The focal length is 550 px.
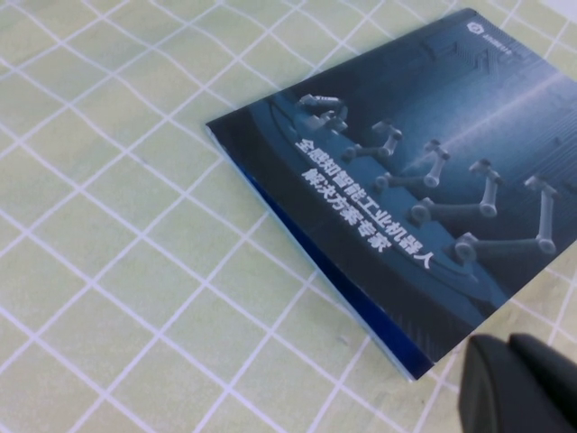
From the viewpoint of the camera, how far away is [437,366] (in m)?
0.332

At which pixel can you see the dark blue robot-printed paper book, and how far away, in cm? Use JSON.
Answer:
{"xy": [405, 170], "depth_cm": 38.2}

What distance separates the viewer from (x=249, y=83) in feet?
1.340

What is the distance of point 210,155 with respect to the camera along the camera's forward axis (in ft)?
1.222

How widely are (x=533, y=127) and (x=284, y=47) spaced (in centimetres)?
20.3

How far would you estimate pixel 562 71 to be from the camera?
486 mm

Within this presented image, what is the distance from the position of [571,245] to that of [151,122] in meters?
0.309

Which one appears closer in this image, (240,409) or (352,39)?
(240,409)

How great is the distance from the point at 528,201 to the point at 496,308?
0.311 ft

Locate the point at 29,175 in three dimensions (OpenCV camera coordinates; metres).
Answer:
(-0.159, -0.033, 0.342)

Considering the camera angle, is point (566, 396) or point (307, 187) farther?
point (307, 187)

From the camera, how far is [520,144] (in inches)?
16.23

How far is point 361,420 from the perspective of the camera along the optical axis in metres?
0.311

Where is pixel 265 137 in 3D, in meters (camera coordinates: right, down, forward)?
(-0.015, -0.064, 0.383)

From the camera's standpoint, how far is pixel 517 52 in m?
0.473

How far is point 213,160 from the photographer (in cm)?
37.1

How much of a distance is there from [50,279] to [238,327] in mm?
111

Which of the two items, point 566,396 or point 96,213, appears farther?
point 96,213
